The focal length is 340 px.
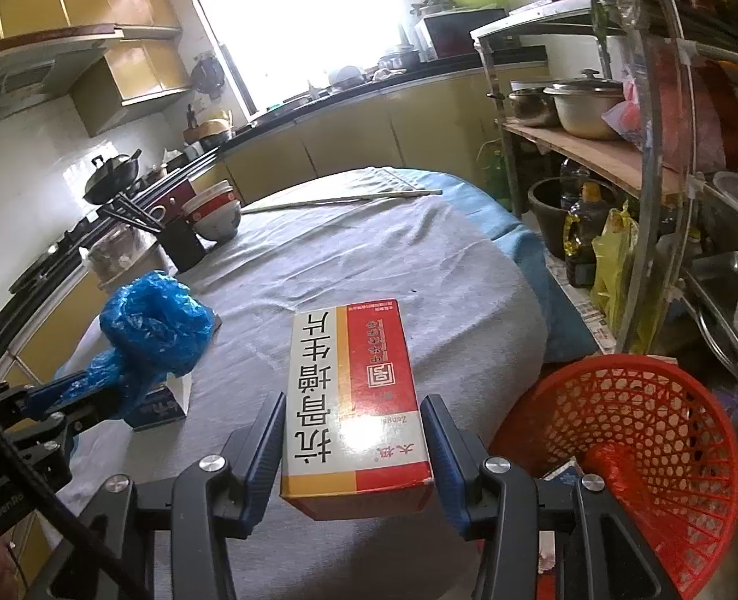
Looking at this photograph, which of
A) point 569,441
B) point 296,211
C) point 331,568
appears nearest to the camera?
point 331,568

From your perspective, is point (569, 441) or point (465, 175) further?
point (465, 175)

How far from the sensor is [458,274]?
0.308 meters

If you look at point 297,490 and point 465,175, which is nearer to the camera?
point 297,490

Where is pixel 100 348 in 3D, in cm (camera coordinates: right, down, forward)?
(-50.5, 8.8, 48.1)

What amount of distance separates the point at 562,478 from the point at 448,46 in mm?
1771

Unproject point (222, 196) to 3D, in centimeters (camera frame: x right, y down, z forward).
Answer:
(-29.0, -20.9, 60.3)

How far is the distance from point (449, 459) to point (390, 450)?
0.78 inches

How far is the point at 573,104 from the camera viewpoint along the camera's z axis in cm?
53.1

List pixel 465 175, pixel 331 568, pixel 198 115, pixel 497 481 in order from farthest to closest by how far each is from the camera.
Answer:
pixel 198 115 → pixel 465 175 → pixel 331 568 → pixel 497 481

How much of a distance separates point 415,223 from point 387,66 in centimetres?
162.1

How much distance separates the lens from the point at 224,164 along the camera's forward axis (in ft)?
5.022

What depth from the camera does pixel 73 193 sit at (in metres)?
1.075

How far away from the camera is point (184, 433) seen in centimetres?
26.4

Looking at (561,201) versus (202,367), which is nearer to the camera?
(202,367)

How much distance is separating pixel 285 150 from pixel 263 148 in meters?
0.116

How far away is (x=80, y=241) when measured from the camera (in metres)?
0.709

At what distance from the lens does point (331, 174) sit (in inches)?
61.54

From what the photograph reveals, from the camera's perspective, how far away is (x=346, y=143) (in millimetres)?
1478

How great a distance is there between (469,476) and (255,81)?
241.3cm

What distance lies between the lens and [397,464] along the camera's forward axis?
91 mm

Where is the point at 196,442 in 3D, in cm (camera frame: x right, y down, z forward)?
(-15.2, 12.6, 25.1)

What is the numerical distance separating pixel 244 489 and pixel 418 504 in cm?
6.1
